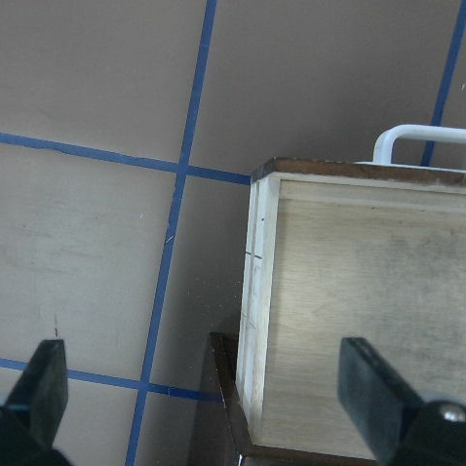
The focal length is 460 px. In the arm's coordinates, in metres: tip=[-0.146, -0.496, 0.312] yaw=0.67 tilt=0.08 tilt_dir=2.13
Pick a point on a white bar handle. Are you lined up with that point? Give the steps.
White bar handle: pixel (411, 132)
Where the gripper would land: (185, 231)
Error right in the picture ≈ 0.180 m
Error up in the picture ≈ 0.089 m
Picture right, in the arm's axes = (cos(yaw), sin(yaw)) = (cos(0.67), sin(0.67)) = (0.784, 0.621)
Picture up, in the arm's axes = (-sin(yaw), cos(yaw)) = (-0.621, 0.784)
Move = error right × picture right + error up × picture up = 0.180 × (0.784, 0.621) + 0.089 × (-0.621, 0.784) = (0.086, 0.182) m
Goal = tip + move = (-0.146, -0.496) + (0.086, 0.182) = (-0.060, -0.314) m
Length of the move = √(0.086² + 0.182²) = 0.201 m
Lined up (within 0.02 m)? 0.201 ≥ 0.02, so no
